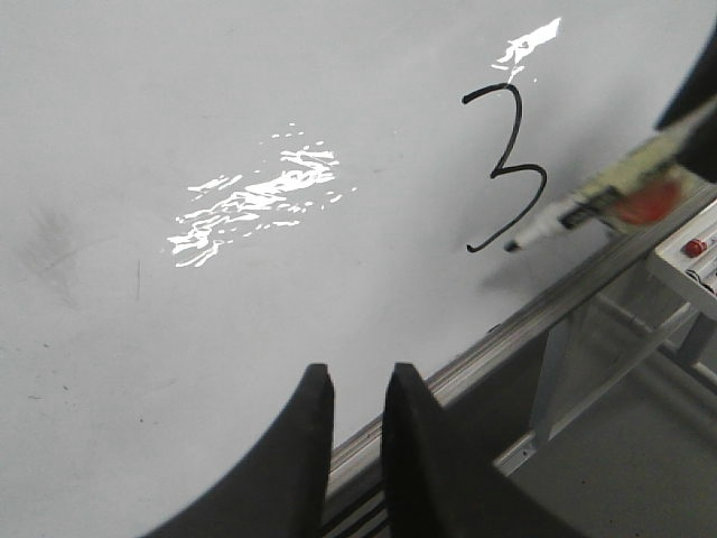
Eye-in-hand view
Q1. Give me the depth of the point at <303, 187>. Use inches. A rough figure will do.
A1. about 11 in

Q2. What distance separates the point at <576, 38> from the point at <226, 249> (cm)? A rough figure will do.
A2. about 24 cm

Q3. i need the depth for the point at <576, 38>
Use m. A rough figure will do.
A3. about 0.33 m

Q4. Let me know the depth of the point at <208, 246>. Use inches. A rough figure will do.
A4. about 10 in

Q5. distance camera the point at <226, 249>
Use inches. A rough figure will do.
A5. about 10 in

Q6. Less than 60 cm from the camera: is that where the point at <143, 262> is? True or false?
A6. true

